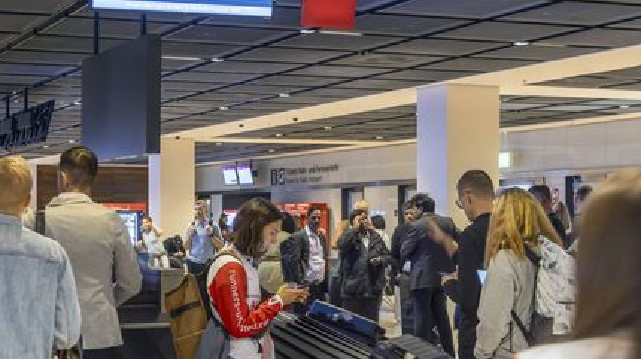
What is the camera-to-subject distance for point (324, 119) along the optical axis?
881 inches

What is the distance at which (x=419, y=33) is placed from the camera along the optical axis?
468 inches

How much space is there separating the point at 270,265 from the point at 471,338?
667 centimetres

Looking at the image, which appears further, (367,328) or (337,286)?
(337,286)

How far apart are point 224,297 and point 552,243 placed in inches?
62.3

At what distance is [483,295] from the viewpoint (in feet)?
18.7

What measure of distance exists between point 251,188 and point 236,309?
2955 cm

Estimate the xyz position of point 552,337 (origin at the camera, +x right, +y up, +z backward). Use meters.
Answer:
(1.06, -0.73, -5.61)

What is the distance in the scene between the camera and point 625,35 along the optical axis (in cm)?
1215

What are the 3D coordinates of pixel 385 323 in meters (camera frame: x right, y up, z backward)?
(0.96, -2.15, -18.12)

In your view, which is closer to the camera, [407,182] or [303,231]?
[303,231]

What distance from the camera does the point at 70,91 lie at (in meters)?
17.4

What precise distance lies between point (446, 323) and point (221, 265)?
5.79 m

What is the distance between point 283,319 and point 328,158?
18.9m

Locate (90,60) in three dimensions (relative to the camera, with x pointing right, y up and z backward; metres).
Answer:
(-1.51, 0.78, -7.97)

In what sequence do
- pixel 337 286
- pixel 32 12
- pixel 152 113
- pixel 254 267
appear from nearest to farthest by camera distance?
pixel 254 267 → pixel 152 113 → pixel 32 12 → pixel 337 286

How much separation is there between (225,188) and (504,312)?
30.3 meters

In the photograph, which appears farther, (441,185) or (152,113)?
(441,185)

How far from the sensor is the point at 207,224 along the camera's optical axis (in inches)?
592

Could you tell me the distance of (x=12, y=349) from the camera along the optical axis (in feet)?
13.9

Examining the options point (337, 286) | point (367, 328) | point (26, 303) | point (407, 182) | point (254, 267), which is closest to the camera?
point (26, 303)

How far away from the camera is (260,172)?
33789 mm

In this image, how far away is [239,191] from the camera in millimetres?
35609
